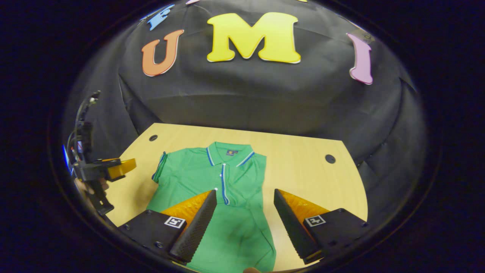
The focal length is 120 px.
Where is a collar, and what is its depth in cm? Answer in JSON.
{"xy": [243, 156], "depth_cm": 43.1}
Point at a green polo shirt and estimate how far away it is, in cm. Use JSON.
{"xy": [222, 167], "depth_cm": 38.7}
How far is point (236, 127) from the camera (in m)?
0.58
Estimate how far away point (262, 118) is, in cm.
51.3
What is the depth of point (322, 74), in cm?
31.6
